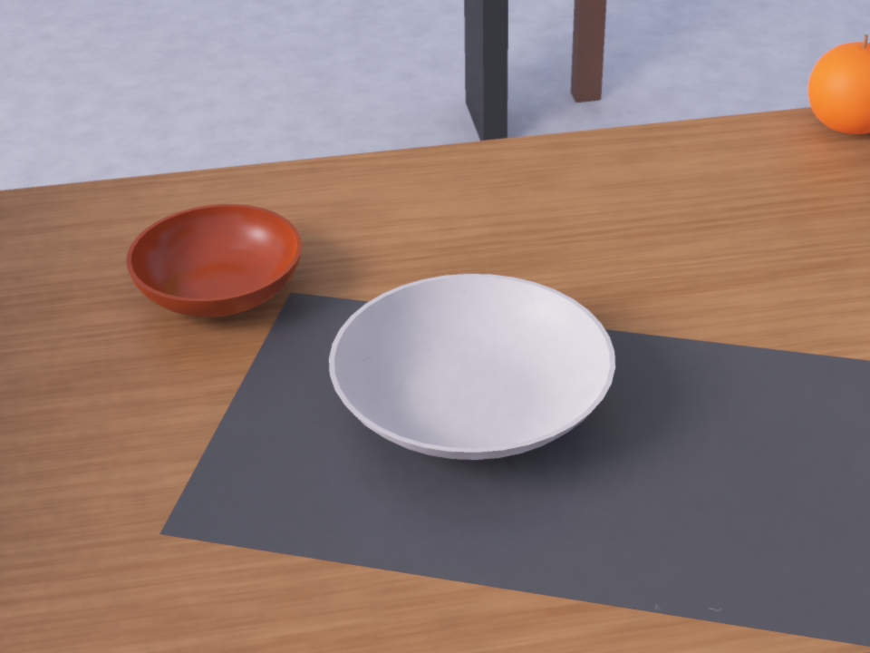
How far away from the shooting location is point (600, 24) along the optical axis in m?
2.887

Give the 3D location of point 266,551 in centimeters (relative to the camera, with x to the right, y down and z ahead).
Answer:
(-8.7, 11.6, 68.8)

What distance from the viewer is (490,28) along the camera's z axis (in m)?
2.669

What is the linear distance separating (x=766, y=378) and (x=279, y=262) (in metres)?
0.321

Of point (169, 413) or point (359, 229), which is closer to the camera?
point (169, 413)

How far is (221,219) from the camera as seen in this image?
0.903 m

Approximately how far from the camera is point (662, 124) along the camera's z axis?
1.039 m

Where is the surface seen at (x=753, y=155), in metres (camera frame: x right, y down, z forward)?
(0.239, -0.128, 0.997)

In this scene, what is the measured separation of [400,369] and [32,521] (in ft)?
0.740

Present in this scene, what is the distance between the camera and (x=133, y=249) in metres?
0.860

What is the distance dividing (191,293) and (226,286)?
0.023 metres

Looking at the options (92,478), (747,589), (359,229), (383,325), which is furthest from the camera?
(359,229)

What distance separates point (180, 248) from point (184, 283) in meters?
0.032

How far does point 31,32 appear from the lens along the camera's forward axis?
3371mm

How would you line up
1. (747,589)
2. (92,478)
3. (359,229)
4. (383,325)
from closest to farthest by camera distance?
(747,589), (92,478), (383,325), (359,229)

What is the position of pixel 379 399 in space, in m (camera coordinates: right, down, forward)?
(-0.032, 0.042, 0.768)

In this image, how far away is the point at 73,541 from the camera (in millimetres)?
697

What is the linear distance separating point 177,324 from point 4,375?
109mm

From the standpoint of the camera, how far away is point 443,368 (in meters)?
0.797

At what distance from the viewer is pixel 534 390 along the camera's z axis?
0.779 m

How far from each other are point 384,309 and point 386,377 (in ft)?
0.149

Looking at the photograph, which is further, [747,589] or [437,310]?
[437,310]
